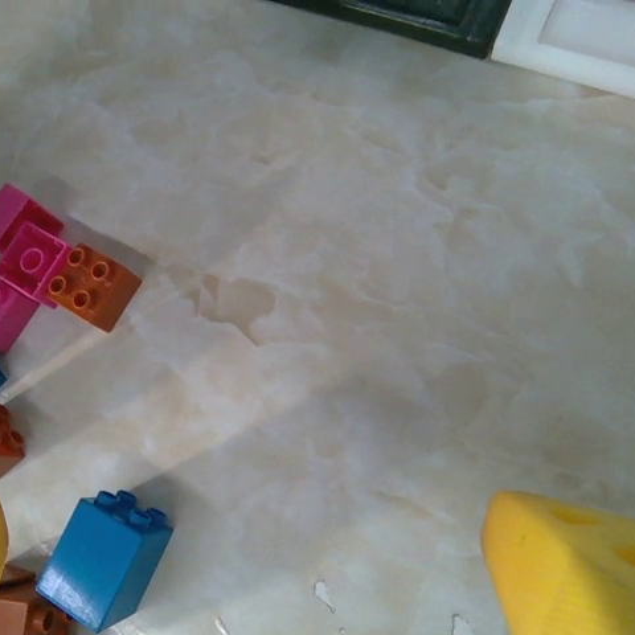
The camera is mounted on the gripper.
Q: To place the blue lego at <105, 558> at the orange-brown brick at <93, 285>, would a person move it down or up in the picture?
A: up
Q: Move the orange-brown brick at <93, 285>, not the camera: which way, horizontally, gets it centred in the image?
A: right
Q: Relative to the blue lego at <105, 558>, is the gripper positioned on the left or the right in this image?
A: right
